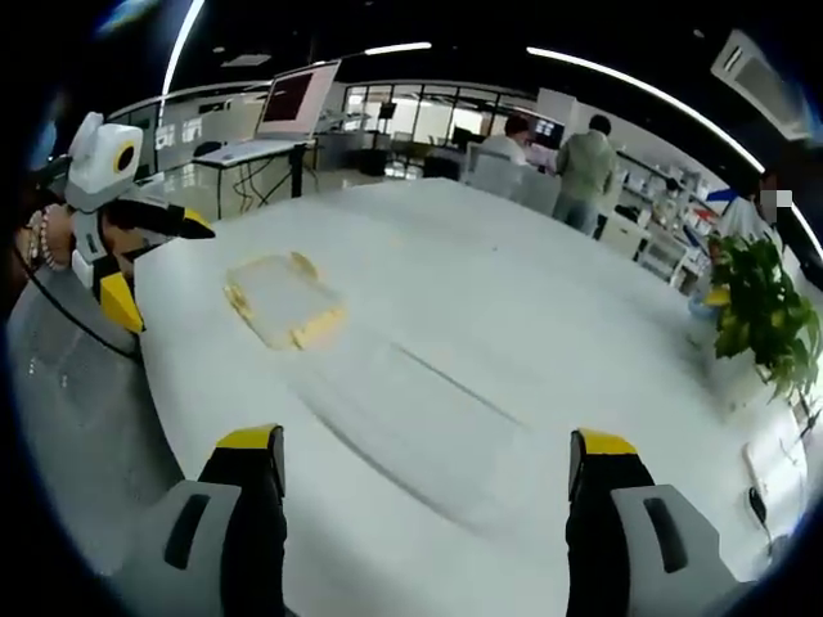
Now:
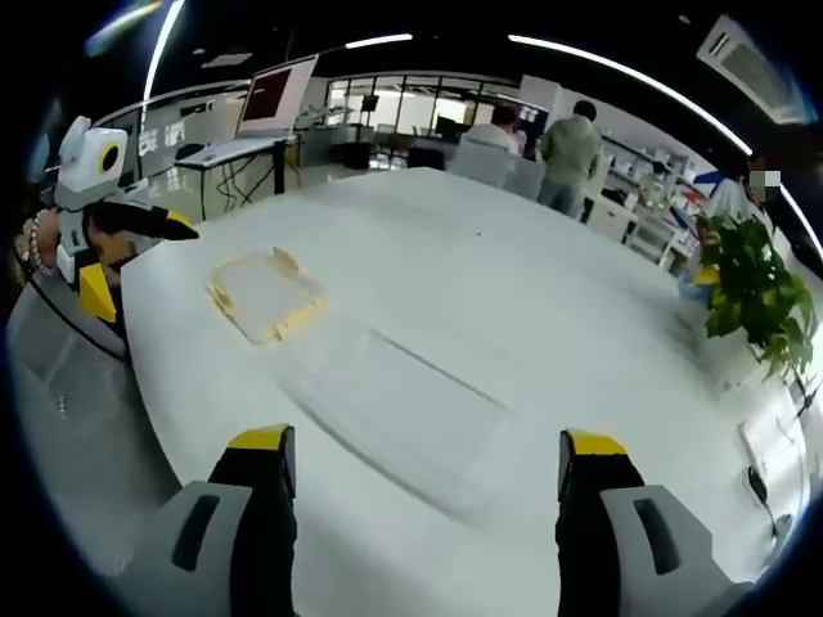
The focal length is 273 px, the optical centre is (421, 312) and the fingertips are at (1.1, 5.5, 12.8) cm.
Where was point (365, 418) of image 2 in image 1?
[381, 428]
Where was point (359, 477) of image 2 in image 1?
[372, 487]
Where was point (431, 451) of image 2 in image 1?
[445, 464]
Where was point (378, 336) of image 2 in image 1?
[396, 347]
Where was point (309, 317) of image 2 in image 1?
[327, 324]
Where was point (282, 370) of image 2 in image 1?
[299, 377]
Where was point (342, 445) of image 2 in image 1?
[357, 454]
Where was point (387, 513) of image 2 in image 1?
[398, 523]
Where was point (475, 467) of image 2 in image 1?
[487, 480]
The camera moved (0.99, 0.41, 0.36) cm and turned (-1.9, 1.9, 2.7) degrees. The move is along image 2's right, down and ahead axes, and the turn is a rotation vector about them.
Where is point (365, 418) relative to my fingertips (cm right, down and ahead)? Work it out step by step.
In image 1: (381, 428)
Lens distortion: too large to triangulate
Depth by eye ≈ 20.2 cm
Right of the camera ≈ -4.4 cm
Down from the camera ≈ 8.4 cm
Offset = (right, down, depth) - fingertips = (-4.4, 8.4, 20.2) - (1.1, 5.5, 12.8) = (-5.5, 2.9, 7.4) cm
Would the fingertips close on that exact spot? no
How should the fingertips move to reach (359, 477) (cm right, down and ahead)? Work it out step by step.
In image 1: (372, 487)
Lens distortion: too large to triangulate
Depth by eye ≈ 16.4 cm
Right of the camera ≈ -4.4 cm
Down from the camera ≈ 11.7 cm
Offset = (right, down, depth) - fingertips = (-4.4, 11.7, 16.4) - (1.1, 5.5, 12.8) = (-5.5, 6.2, 3.6) cm
Would the fingertips close on that exact spot? no
